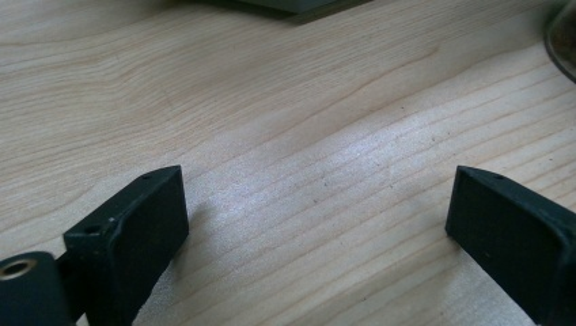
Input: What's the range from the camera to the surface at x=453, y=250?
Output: about 0.096 meters
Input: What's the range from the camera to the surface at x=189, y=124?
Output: about 0.118 meters
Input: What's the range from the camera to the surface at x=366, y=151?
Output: about 0.113 meters
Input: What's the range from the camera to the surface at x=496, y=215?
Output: about 0.068 meters
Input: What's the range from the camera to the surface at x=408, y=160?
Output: about 0.111 meters
